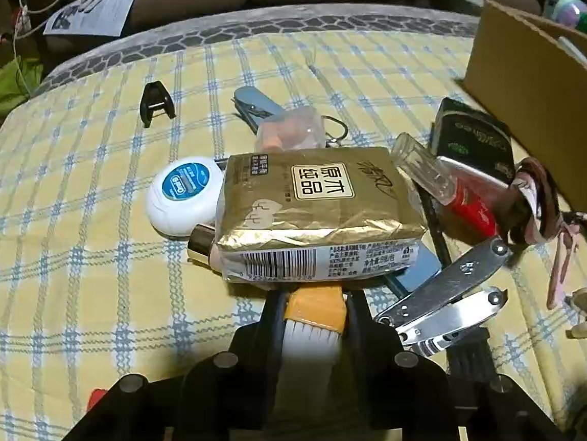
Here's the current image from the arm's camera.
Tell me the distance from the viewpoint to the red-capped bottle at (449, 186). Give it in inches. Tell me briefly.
The red-capped bottle at (449, 186) sits 5.5 in from the camera.

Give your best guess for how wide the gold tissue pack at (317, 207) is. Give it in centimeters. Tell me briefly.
The gold tissue pack at (317, 207) measures 7.4 cm across.

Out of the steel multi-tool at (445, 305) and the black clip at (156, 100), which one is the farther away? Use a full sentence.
Of the steel multi-tool at (445, 305) and the black clip at (156, 100), the one farther from the camera is the black clip.

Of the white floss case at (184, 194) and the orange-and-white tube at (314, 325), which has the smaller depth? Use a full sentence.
Of the white floss case at (184, 194) and the orange-and-white tube at (314, 325), the lower depth value goes to the orange-and-white tube.

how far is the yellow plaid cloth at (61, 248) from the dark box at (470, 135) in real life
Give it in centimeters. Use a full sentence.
As the crow flies, the dark box at (470, 135) to the yellow plaid cloth at (61, 248) is 23.9 cm.

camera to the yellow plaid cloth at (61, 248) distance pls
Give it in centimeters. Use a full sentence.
Looking through the camera, the yellow plaid cloth at (61, 248) is about 13.3 cm away.

